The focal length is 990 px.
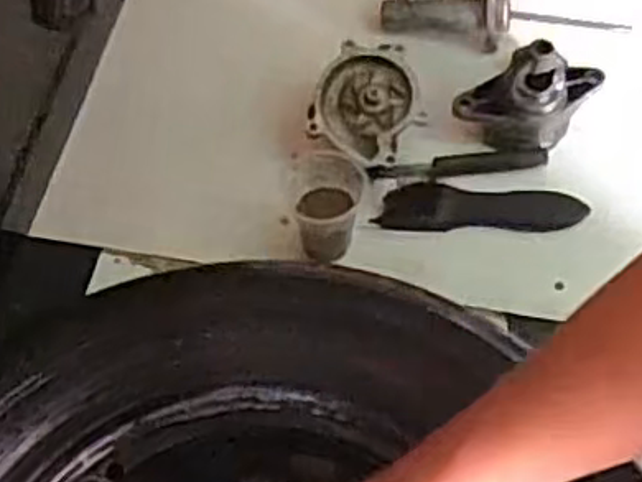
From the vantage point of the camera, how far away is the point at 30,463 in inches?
24.27

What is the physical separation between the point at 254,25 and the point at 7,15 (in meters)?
0.243

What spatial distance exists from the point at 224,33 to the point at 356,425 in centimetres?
45.3

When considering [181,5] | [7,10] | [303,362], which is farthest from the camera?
[181,5]

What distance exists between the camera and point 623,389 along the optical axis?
0.437m

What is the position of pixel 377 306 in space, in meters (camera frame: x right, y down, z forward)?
(0.037, 0.043, 0.645)

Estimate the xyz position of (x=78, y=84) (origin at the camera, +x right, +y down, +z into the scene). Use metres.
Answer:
(-0.216, -0.139, 0.897)

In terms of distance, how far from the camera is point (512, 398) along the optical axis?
460 millimetres

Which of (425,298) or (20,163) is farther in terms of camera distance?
(20,163)

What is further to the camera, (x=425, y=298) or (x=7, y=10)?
(x=7, y=10)

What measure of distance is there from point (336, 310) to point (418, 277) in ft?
0.757

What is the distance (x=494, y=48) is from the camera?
0.979m

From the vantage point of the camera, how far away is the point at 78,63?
88.2 cm

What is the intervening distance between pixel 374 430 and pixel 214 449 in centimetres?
10.9

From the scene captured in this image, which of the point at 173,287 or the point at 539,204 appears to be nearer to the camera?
the point at 173,287

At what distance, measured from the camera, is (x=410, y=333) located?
0.637 meters

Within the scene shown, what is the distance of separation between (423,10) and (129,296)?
0.458m

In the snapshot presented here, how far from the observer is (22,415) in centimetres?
62.9

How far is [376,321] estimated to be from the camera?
0.640m

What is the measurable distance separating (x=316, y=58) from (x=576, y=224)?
0.303m

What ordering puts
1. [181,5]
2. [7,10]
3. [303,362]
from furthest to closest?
[181,5]
[7,10]
[303,362]

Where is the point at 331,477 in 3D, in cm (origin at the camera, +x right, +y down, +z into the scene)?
(0.7, 16.0, 66.5)

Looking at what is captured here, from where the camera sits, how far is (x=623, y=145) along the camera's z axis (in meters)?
0.899
